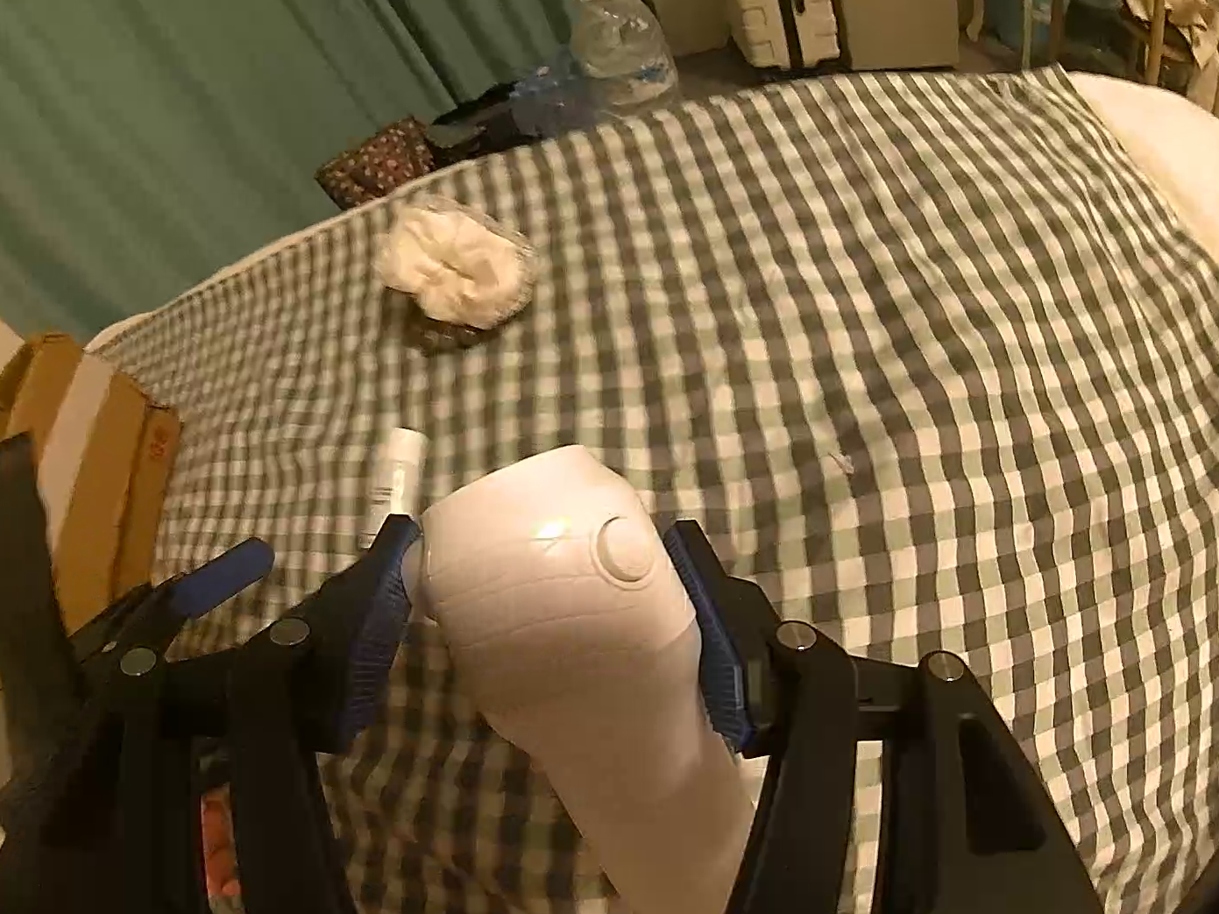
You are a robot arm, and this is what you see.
Question: If the tube were pushed directly away from the centre of the photo, which way would it move in the image, left or right?
Options: left | right
Answer: left

Question: For a time-of-flight sensor at the lens, would the tube or the white hair dryer return its echo earlier? Answer the white hair dryer or the tube.
Options: the tube | the white hair dryer
Answer: the white hair dryer

Question: If the white hair dryer started tipping sideways toward the tube, which side of the white hair dryer, right or left as the camera sees it, would need a brace?
Options: right | left
Answer: left

Question: Suppose someone insists the white hair dryer is not farther from the camera than the scrunchie. Are they wrong or right?
Options: wrong | right
Answer: right

